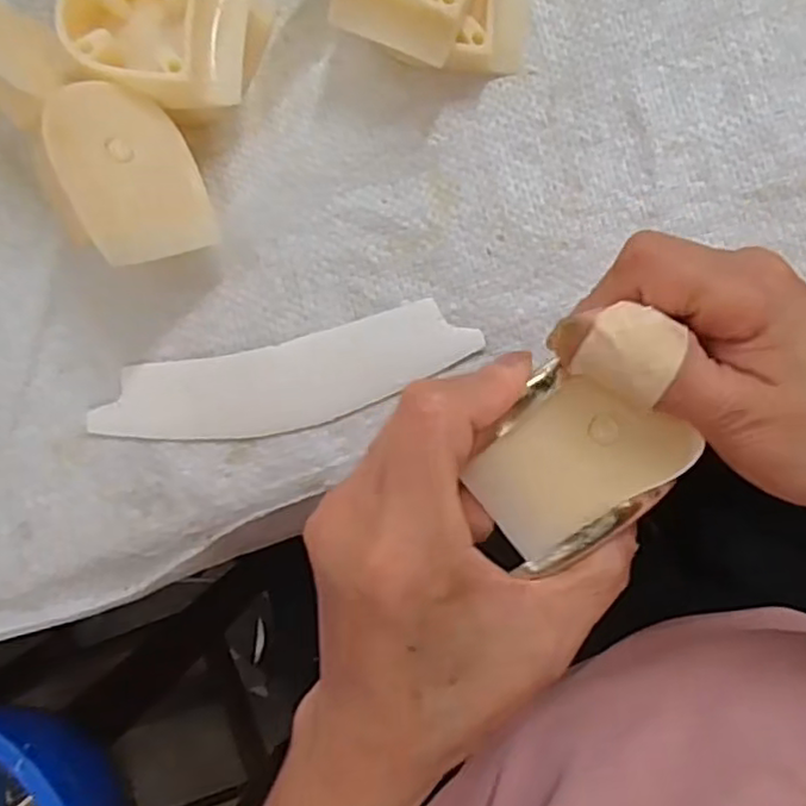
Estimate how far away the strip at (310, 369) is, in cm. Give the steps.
Edges: (86, 429), (483, 337)
Real size ≈ 16.3 cm
Size in the image = sqrt((483 - 86)^2 + (429 - 337)^2) = 408 px
Focal length ≈ 730 px
Depth = focal length * real size / size in the image = 730 * 16.3 / 408 = 29.2 cm
